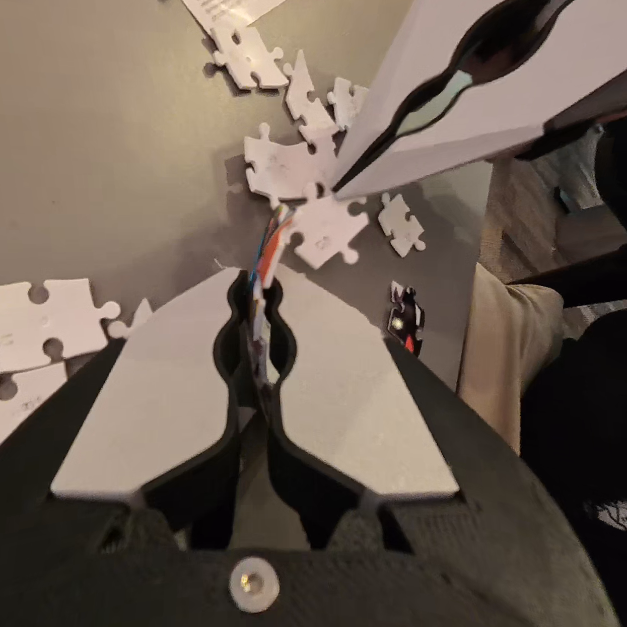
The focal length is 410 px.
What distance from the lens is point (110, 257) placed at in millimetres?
126

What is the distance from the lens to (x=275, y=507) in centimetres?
15.9

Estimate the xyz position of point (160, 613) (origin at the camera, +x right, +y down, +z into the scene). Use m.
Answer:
(-0.018, 0.034, 0.045)

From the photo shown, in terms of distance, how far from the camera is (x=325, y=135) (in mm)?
199

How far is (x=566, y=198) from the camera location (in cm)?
250.4

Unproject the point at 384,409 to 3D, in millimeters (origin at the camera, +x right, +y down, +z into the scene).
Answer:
(12, 18, 80)

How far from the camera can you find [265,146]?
171 millimetres

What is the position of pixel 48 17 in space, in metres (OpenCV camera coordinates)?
(-0.088, -0.098, 0.120)

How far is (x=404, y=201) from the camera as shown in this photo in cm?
23.6

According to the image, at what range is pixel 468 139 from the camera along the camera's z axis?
0.14 m

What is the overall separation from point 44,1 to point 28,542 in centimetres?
15.9

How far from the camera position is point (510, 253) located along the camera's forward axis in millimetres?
2020

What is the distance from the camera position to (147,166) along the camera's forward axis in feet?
0.45
